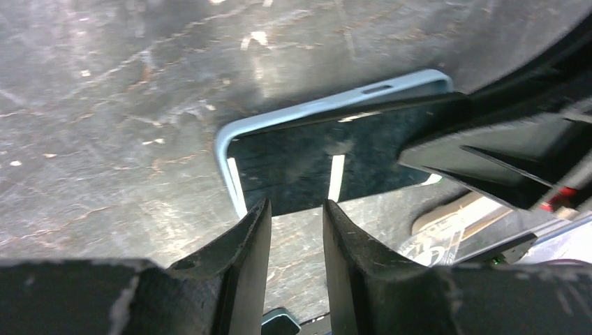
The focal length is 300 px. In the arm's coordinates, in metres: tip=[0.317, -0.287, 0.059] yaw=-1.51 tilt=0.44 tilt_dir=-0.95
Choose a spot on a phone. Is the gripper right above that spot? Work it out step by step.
Phone: at (303, 155)
Where the gripper would land: (276, 168)
Gap right in the image: about 0.015 m
Gap up in the image: about 0.007 m
Image right, in the arm's axes = (cos(yaw), sin(yaw)) = (cos(-1.51), sin(-1.51)) = (0.061, -0.998)
Image up, in the arm's axes = (-sin(yaw), cos(yaw)) = (0.998, 0.061)
Move = gap right * image right + gap up * image up = 0.015 * (0.061, -0.998) + 0.007 * (0.998, 0.061) = (0.008, -0.015) m
Goal = tip + move = (0.317, -0.287) + (0.008, -0.015) = (0.325, -0.302) m
Length of the move = sqrt(0.008^2 + (-0.015)^2) = 0.017 m
Lined up (within 0.02 m)? 0.017 < 0.02, so yes
